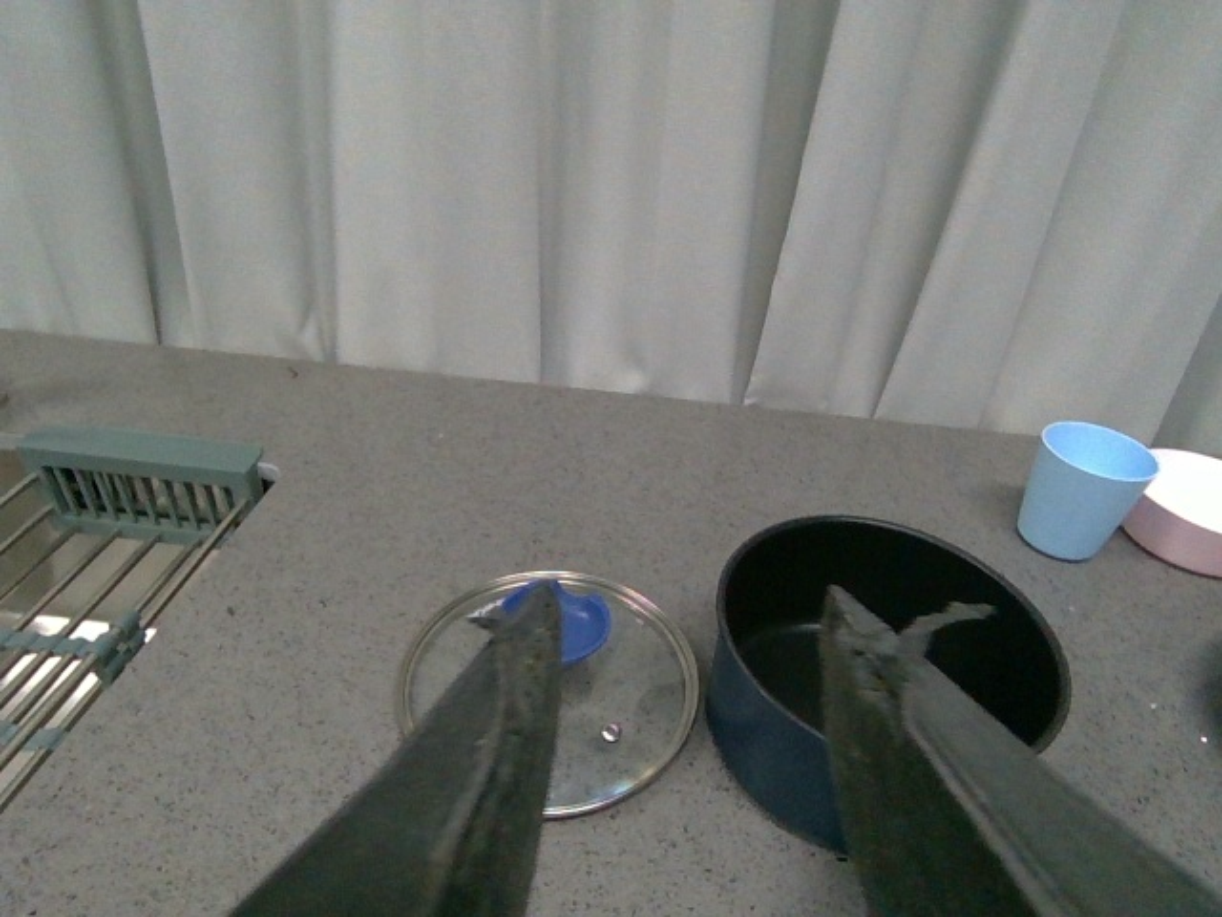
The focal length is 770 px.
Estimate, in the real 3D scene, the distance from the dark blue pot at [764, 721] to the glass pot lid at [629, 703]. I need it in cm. 10.2 centimetres
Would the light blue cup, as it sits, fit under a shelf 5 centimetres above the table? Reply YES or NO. NO
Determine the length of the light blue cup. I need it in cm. 10.5 centimetres
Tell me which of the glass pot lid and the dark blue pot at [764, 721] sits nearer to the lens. the dark blue pot
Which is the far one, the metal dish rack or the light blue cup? the metal dish rack
